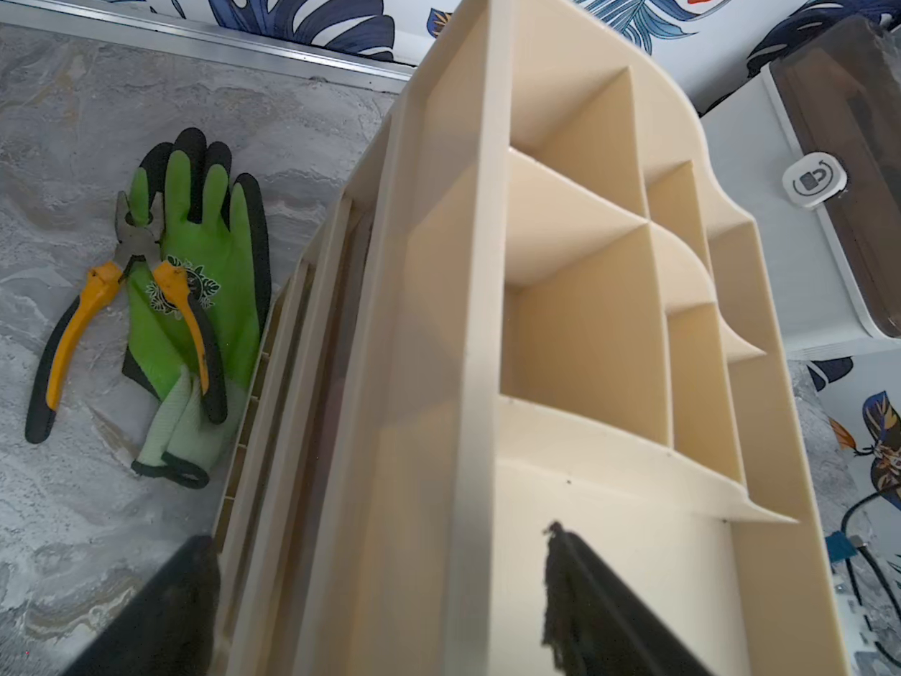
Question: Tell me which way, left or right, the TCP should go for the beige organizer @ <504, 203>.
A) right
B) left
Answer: A)

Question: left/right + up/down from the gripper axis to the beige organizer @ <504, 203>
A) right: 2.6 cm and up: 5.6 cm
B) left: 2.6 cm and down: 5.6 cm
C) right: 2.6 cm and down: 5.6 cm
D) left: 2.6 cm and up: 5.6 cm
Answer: A)

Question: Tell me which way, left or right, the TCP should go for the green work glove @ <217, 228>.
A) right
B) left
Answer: B)

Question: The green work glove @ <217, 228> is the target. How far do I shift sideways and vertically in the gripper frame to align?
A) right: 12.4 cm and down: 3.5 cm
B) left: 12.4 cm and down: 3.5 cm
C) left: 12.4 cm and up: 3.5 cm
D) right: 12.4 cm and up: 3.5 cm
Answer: B)

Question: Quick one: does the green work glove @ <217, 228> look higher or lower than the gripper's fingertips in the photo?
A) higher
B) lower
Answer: A)

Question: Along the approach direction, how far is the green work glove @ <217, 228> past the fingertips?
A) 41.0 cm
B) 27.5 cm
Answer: B)

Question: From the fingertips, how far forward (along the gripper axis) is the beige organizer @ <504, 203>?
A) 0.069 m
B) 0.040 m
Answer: B)

